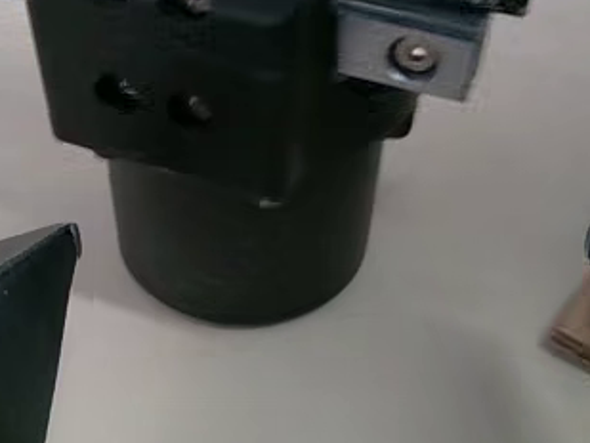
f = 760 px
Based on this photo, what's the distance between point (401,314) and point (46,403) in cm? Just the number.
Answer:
6.7
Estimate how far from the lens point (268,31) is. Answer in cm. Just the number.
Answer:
8.0
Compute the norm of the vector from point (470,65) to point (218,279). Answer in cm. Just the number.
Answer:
5.6
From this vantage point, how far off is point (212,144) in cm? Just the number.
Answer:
9.2
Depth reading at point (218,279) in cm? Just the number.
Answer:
12.2
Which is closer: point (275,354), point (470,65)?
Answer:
point (470,65)
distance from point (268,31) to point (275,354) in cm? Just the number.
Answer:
6.4
